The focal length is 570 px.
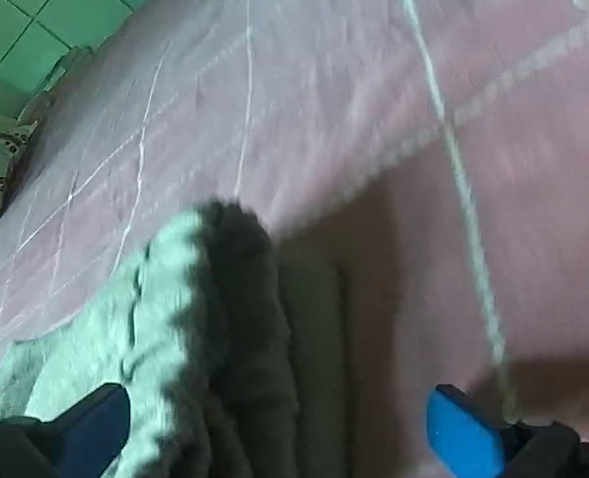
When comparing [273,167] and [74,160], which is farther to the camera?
[74,160]

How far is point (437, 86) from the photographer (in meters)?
0.264

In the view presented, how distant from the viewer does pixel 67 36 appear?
1844 mm

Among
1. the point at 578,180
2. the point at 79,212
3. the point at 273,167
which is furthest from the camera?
the point at 79,212

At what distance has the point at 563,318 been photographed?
0.153m

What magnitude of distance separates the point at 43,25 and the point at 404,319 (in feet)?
6.608

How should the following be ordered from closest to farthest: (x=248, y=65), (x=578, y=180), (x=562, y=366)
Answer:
1. (x=562, y=366)
2. (x=578, y=180)
3. (x=248, y=65)

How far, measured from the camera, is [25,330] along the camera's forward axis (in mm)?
563

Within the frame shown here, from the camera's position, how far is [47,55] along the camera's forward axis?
74.15 inches

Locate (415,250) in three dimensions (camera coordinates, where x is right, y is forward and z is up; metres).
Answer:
(0.046, 0.215, -0.004)

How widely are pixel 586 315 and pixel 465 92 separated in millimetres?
130

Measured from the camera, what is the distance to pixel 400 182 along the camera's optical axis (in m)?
0.245

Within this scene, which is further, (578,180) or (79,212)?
(79,212)

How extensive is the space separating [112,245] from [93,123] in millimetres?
404

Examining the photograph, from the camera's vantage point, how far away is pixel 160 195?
478 mm

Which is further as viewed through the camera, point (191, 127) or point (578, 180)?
point (191, 127)

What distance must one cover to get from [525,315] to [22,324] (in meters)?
0.561

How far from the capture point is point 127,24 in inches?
48.03

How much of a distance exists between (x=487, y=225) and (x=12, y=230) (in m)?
0.850

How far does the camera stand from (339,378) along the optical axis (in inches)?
7.81

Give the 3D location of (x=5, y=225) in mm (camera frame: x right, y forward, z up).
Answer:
(-513, 929, 28)

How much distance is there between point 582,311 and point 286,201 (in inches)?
7.55

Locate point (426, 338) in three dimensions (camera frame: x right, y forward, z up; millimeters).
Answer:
(45, 189, -33)
